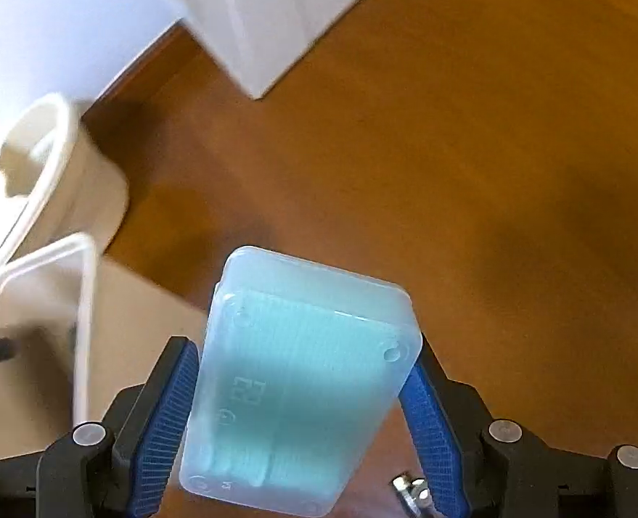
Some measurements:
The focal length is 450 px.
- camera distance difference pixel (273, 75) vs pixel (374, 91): 10.1 cm
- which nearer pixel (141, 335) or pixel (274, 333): Pixel (274, 333)
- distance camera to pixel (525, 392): 38.3 cm
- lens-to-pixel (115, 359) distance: 35.0 cm
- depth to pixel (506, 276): 42.9 cm
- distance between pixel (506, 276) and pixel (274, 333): 38.0 cm
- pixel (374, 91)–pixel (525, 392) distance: 42.5 cm
